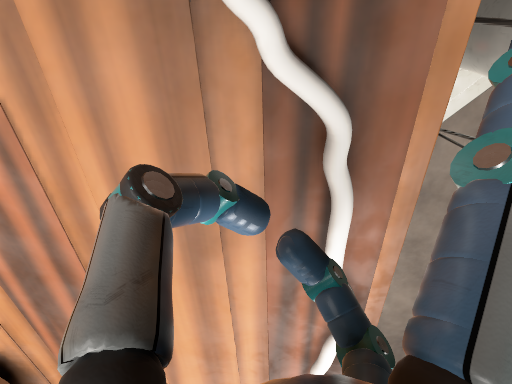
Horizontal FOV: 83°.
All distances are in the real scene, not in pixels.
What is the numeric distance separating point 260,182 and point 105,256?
14.4cm

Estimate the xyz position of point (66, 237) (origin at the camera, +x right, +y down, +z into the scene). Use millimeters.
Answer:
(-147, 35, 226)

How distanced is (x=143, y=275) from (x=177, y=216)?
0.03 m

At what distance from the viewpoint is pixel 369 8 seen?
0.14 metres

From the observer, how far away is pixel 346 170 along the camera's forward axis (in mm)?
172

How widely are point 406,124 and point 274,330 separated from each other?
21.7 centimetres

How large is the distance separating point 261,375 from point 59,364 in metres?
0.34

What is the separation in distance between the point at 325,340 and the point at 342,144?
0.21 m

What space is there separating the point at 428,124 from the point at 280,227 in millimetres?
113

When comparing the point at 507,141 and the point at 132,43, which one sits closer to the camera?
the point at 507,141

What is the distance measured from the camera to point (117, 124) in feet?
0.57

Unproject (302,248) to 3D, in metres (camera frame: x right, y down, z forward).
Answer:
(0.018, 0.022, 0.111)

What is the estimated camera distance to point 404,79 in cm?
15.3

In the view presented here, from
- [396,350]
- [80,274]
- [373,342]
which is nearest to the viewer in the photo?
[373,342]

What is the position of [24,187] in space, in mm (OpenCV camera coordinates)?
(-160, -3, 202)

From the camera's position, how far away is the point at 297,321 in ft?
0.89

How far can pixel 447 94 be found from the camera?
158mm

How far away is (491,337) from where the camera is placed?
3.8 centimetres

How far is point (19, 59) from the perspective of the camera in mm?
158

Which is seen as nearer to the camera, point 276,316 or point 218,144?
point 218,144

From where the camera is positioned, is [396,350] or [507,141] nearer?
[507,141]

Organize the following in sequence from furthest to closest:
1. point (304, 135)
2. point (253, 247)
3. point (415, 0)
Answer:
point (253, 247) > point (304, 135) > point (415, 0)

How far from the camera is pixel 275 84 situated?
0.16 meters
